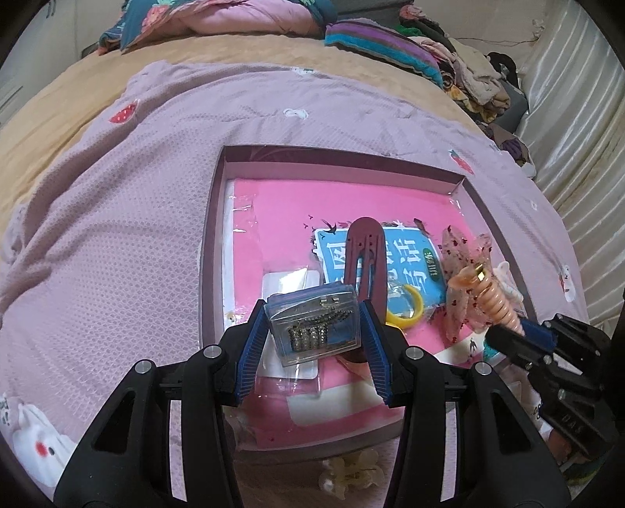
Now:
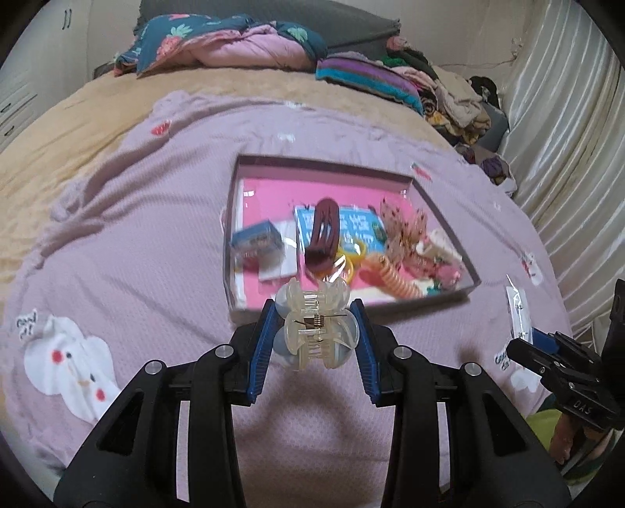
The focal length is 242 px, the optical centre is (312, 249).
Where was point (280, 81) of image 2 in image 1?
[284, 46]
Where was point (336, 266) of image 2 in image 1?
hidden
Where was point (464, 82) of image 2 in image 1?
[483, 57]
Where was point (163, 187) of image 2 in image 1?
[114, 208]
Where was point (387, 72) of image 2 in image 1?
[404, 41]
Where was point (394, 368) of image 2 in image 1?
on the gripper
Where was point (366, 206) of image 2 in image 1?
[412, 221]
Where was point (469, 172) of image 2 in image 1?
[502, 162]
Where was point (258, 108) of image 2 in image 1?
[257, 75]
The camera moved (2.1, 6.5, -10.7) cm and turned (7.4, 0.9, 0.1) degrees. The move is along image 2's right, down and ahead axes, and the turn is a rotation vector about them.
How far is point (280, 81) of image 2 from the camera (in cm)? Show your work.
Match in image 1: (284, 46)
Lens distortion: too large to triangulate
Depth ≈ 79.8 cm
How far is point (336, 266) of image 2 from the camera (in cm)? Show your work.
Match in image 1: hidden, so can't triangulate
Depth ≈ 24.9 cm
